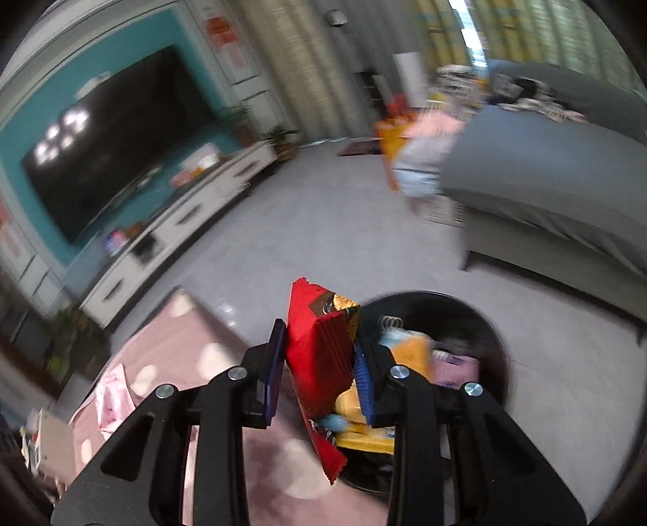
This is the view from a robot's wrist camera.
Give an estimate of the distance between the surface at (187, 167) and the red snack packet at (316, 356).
217.7cm
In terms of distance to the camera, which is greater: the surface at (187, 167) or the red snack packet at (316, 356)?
the surface at (187, 167)
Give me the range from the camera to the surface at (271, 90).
205.7cm
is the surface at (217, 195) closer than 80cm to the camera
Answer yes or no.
no
